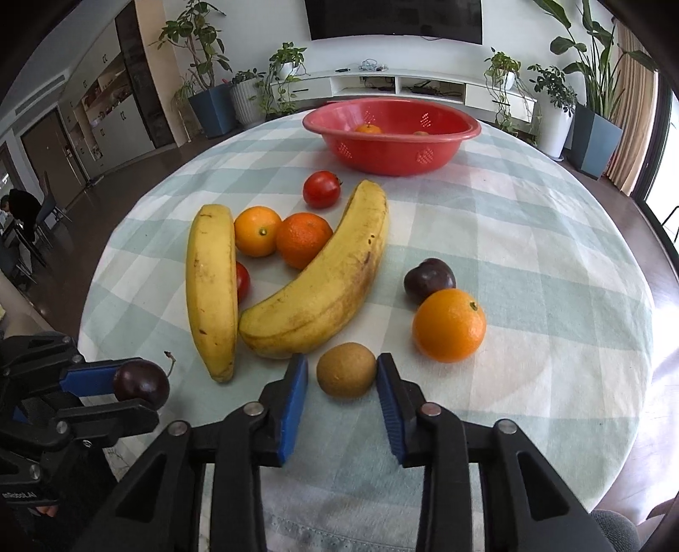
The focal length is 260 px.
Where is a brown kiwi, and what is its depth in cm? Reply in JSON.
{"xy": [347, 370], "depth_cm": 10.9}
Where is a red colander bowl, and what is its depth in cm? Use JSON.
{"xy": [393, 147], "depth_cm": 19.1}
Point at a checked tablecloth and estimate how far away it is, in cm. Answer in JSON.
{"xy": [531, 238], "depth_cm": 17.5}
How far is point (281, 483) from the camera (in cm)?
9.6
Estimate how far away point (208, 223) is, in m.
0.13
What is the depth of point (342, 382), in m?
0.11
